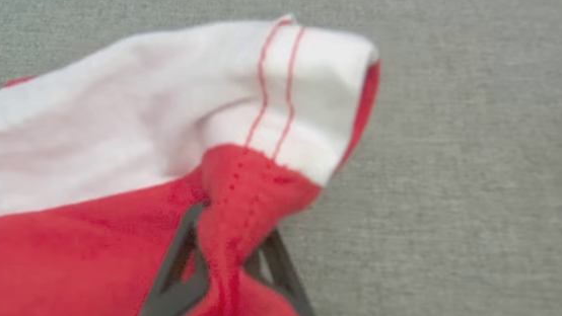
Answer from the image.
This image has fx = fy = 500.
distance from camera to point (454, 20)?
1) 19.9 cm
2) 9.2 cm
1)
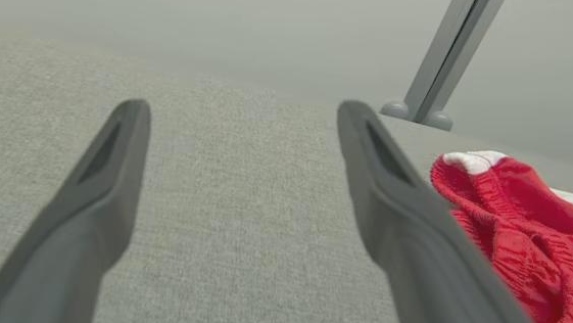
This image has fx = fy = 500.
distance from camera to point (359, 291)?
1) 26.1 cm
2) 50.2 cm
1)
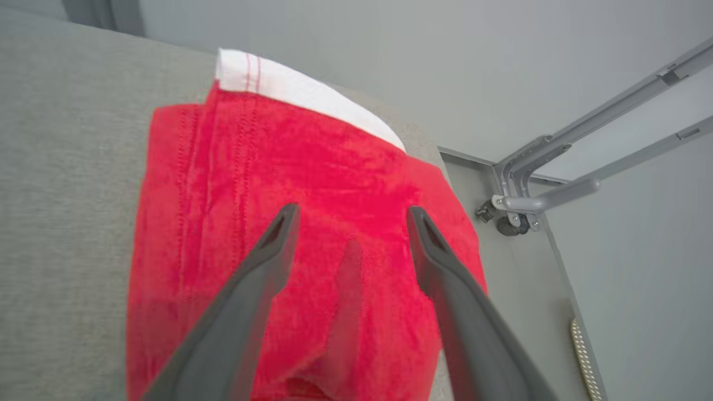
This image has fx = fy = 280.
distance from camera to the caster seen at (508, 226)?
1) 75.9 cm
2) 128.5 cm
1)
